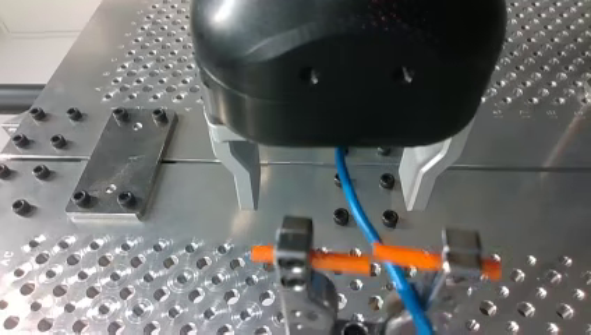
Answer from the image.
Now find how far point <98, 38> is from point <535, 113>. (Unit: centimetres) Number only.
39.1
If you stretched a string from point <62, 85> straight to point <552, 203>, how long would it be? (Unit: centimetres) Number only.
38.9
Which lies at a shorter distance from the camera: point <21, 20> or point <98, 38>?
point <98, 38>
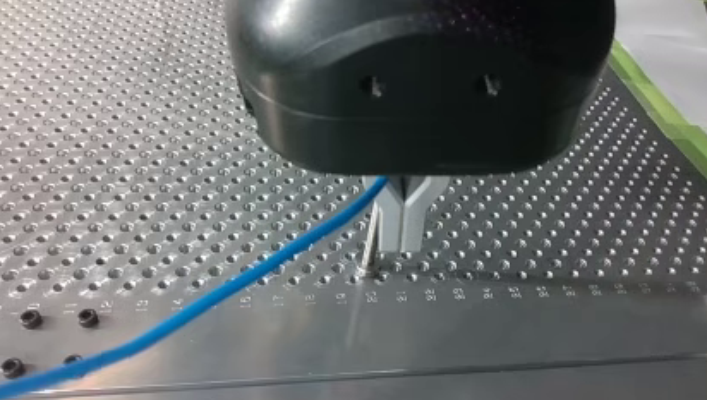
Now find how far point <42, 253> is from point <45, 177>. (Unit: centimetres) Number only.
7.5
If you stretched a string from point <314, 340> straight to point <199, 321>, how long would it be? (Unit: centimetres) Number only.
6.9
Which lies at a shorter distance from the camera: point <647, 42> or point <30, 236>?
point <30, 236>
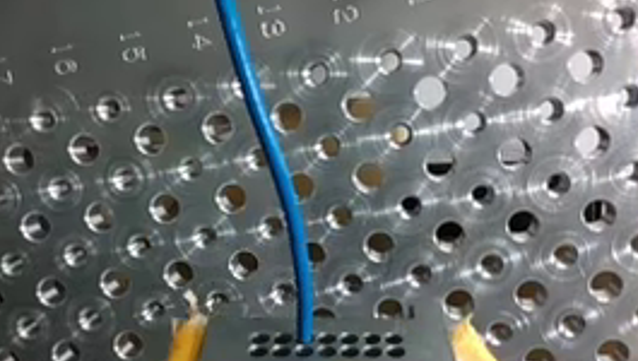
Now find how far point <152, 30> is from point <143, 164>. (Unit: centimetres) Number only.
3.8
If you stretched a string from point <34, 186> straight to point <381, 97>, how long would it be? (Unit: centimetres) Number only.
10.4
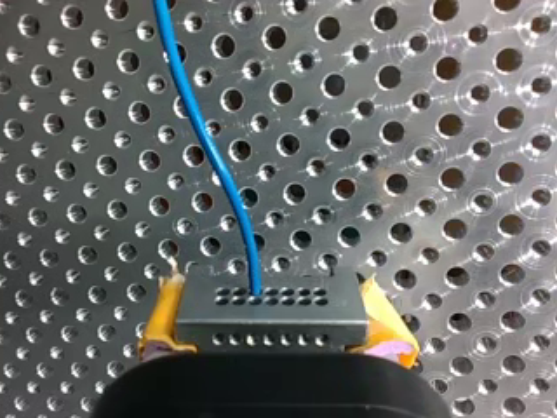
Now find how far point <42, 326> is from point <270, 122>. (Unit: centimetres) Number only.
15.4
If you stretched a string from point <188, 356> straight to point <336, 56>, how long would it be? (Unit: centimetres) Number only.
14.0
